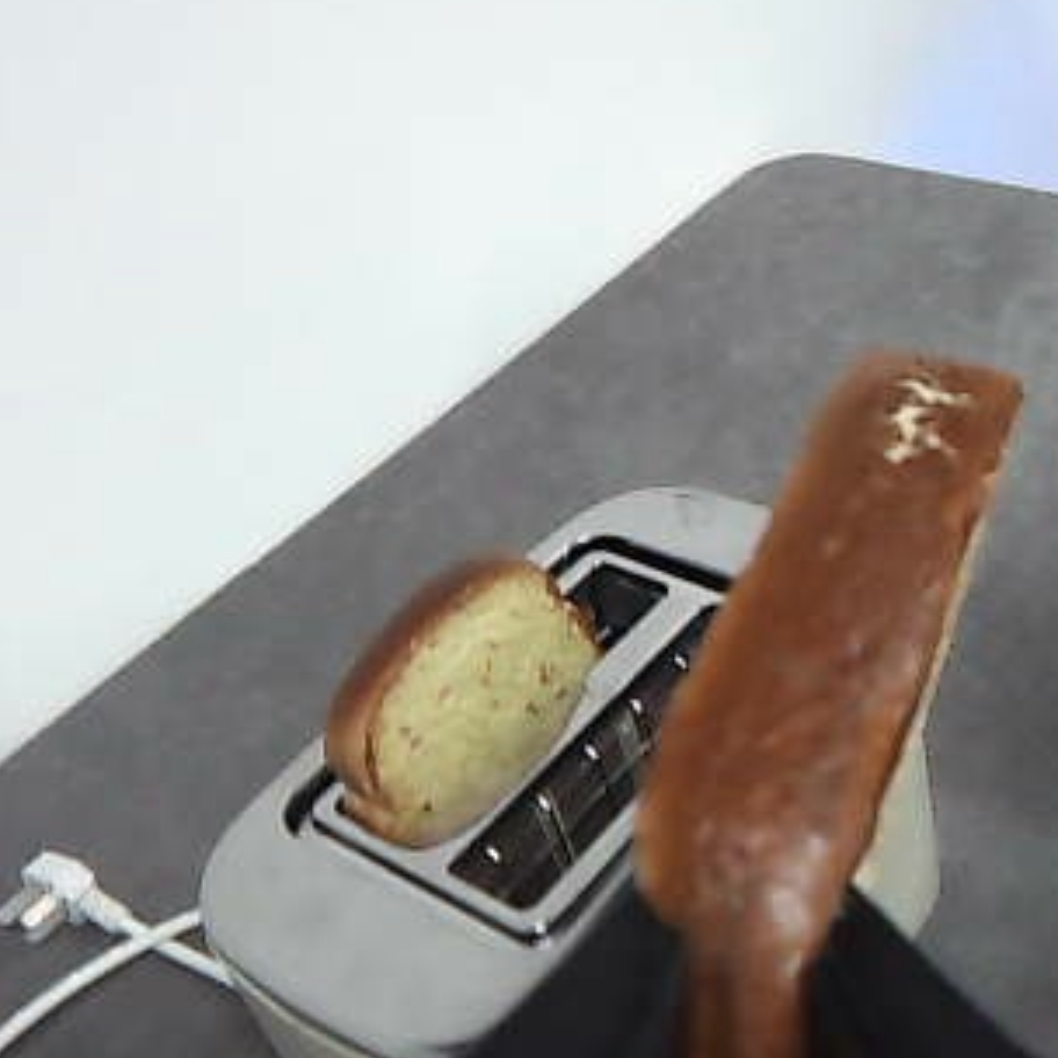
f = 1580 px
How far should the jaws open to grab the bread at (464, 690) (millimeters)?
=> 67 mm
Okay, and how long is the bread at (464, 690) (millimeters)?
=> 100 mm
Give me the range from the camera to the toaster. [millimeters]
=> 472 mm
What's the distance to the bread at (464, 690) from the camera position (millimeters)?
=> 525 mm
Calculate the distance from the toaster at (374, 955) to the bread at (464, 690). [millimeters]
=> 94 mm
